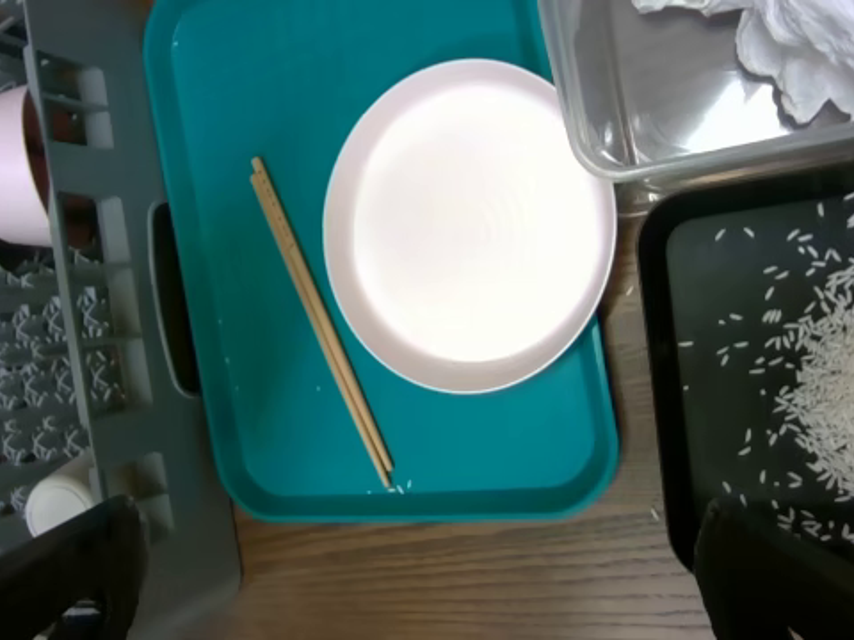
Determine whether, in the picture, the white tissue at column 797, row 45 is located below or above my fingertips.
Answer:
above
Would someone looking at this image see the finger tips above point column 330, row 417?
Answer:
no
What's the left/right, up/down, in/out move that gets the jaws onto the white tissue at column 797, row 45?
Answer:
right 15.5 cm, then up 7.6 cm, then forward 19.0 cm
